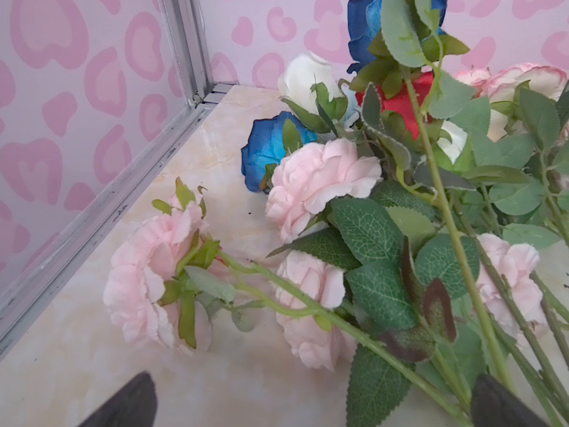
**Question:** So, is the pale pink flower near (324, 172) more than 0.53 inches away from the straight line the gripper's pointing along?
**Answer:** Yes.

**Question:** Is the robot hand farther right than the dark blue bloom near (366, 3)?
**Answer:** No.

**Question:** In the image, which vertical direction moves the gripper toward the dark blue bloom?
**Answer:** Up.

